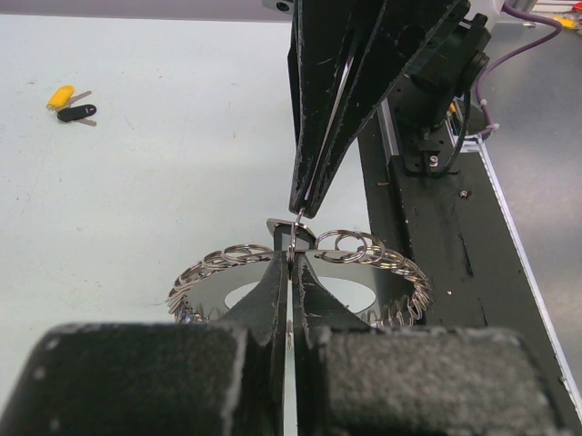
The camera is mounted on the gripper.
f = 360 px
Looking at the yellow-tagged key at 60,95 and pixel 122,411, the camera sits closer to pixel 122,411.
The black-tagged key at 77,113 sits 18.9 inches from the camera.
From where the picture was taken, pixel 363,264 is about 6.5 inches away.
